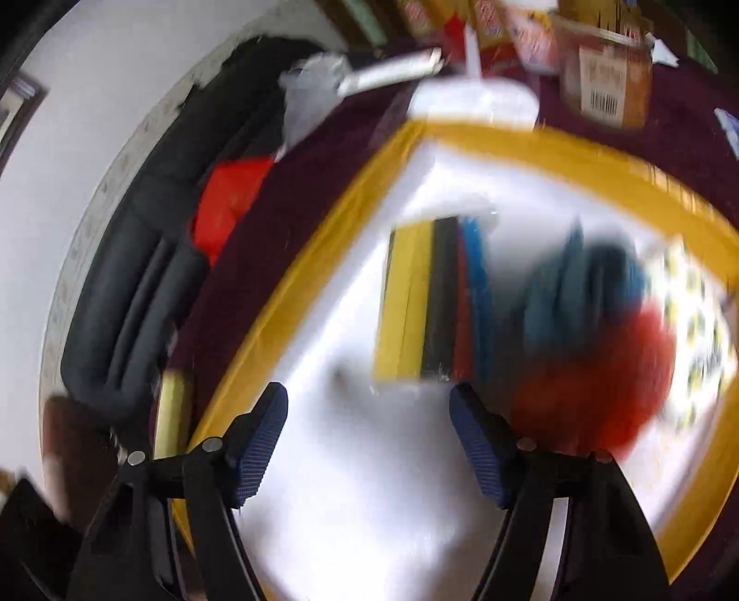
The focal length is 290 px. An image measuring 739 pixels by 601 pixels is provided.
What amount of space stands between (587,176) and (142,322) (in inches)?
44.24

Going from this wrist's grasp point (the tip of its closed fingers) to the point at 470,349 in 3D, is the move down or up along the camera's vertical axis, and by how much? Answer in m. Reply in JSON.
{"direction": "up", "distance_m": 0.021}

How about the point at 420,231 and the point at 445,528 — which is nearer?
the point at 445,528

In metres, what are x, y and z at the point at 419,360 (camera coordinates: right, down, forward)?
(0.021, 0.020, 0.115)

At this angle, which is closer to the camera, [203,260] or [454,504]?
[454,504]

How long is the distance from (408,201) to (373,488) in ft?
0.51

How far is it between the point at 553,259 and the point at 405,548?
0.505 ft

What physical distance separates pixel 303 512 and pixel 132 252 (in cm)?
100.6

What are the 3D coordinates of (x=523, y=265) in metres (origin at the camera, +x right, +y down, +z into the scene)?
(0.074, -0.022, 0.119)

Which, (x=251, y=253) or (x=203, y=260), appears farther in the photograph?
(x=203, y=260)

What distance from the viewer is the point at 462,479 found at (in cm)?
10.4

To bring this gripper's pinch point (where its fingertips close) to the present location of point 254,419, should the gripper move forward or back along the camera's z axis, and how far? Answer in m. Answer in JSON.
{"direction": "back", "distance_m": 0.046}

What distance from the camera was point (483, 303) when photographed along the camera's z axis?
114 mm

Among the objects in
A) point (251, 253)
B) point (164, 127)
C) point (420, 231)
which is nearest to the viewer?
point (420, 231)

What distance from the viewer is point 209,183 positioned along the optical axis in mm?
686

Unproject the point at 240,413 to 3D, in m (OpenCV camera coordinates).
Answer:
(-0.075, 0.060, 0.148)

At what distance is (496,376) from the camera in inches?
4.30

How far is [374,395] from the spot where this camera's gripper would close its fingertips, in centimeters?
0.8

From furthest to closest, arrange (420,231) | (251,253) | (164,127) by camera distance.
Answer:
(164,127), (251,253), (420,231)

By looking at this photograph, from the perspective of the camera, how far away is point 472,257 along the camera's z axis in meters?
0.12

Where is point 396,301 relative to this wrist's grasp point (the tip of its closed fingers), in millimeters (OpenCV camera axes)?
(12, -41, 1)

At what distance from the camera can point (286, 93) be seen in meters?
0.60

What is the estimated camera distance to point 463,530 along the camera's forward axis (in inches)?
3.68

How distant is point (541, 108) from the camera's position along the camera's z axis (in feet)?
0.48

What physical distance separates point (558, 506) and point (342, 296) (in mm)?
152

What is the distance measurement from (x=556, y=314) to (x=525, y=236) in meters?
0.05

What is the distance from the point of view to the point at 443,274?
0.12 m
